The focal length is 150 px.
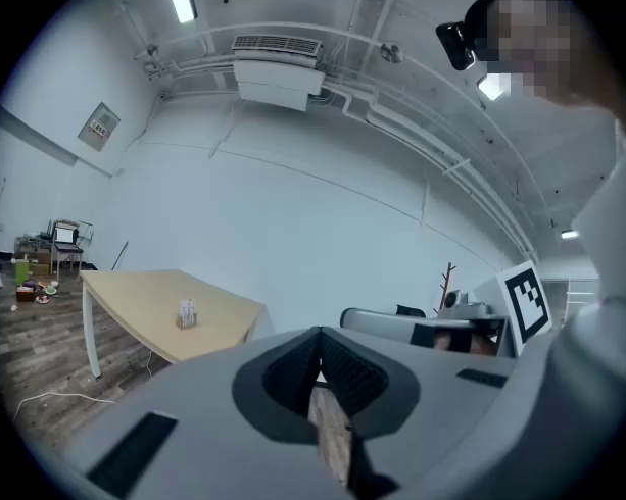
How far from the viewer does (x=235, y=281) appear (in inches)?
53.07

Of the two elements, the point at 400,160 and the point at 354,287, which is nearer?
the point at 354,287

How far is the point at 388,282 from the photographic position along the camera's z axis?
150.6 cm

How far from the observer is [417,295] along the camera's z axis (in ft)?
5.043

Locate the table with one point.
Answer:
(134, 296)

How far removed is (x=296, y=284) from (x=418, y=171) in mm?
2076

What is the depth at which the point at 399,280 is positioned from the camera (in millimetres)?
1522

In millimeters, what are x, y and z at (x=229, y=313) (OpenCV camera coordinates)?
(-560, 426, 918)

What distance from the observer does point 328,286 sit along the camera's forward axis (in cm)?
143.7

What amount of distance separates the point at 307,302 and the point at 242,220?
99.5cm

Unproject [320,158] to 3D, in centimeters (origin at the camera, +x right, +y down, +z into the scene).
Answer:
(7.4, -99.4, 152.9)

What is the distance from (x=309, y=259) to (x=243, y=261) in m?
0.622

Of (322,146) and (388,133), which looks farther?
(322,146)

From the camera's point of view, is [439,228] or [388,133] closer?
[388,133]

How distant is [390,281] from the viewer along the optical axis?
150.9 centimetres

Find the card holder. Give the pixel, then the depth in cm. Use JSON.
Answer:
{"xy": [186, 316], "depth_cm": 57.8}

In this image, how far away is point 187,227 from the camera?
1.324 metres

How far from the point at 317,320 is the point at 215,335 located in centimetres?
96.5

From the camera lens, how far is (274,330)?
1.352 metres
